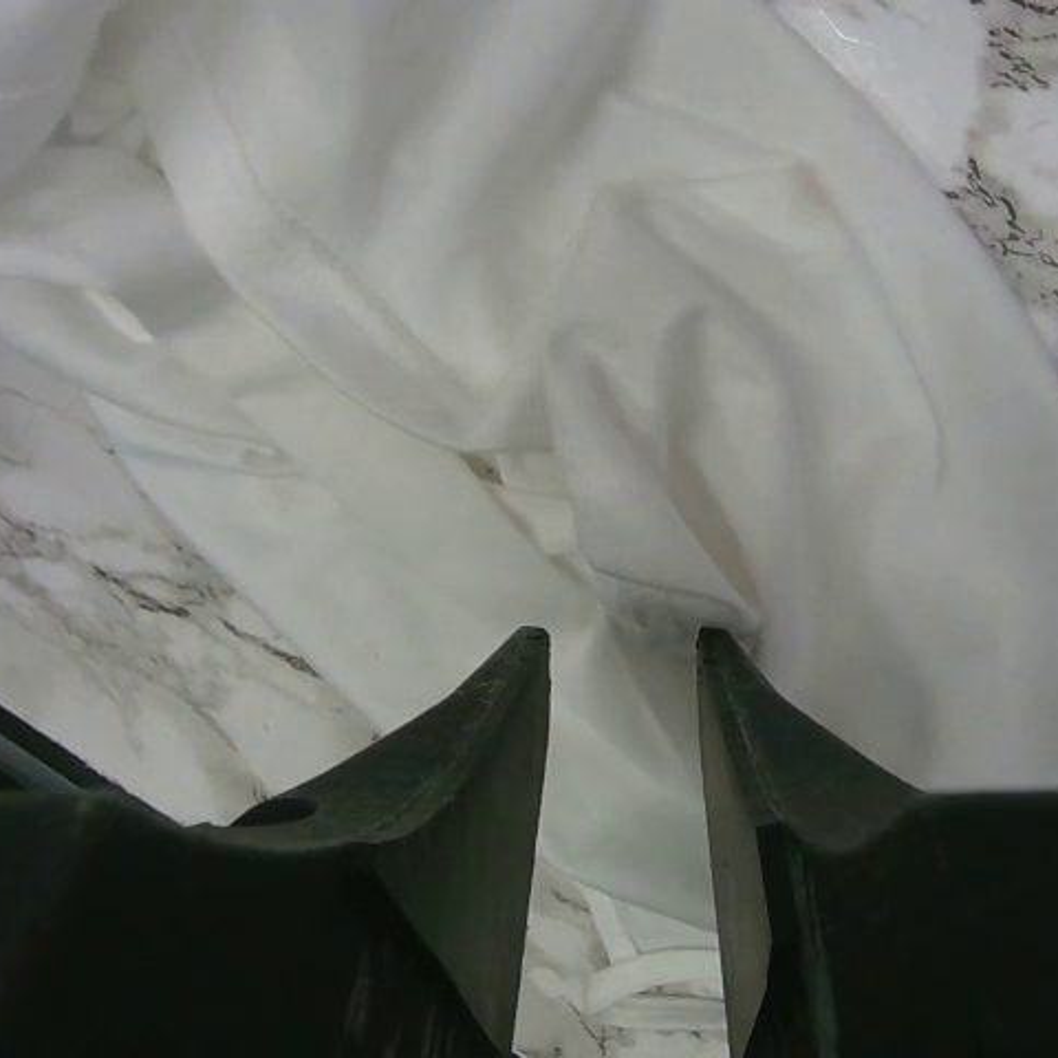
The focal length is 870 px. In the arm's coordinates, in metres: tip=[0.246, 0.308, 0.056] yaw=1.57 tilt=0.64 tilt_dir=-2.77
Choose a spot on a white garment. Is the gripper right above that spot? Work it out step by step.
White garment: at (490, 318)
Going straight down, the gripper lands at: (644, 617)
Error right in the image ≈ -0.031 m
Error up in the image ≈ 0.054 m
Image right, in the arm's axes = (cos(yaw), sin(yaw)) = (cos(1.57), sin(1.57)) = (0.001, 1.000)
Image up, in the arm's axes = (-sin(yaw), cos(yaw)) = (-1.000, 0.001)
Move = error right × image right + error up × image up = -0.031 × (0.001, 1.000) + 0.054 × (-1.000, 0.001) = (-0.054, -0.031) m
New position = tip + move = (0.246, 0.308) + (-0.054, -0.031) = (0.192, 0.277) m
Length of the move = √((-0.054)² + (-0.031)²) = 0.062 m
Lined up (within 0.02 m)? 0.062 ≥ 0.02, so no
